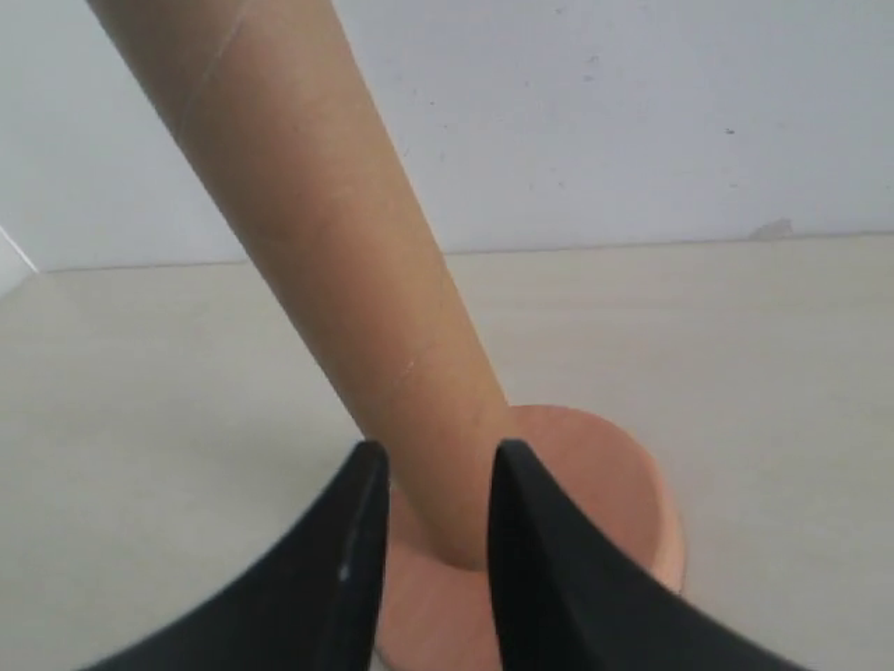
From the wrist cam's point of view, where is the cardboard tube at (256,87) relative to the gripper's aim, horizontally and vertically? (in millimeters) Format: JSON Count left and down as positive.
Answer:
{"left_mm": 38, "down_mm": -64}
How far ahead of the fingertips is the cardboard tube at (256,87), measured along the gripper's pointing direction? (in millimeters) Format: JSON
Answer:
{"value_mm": 51}
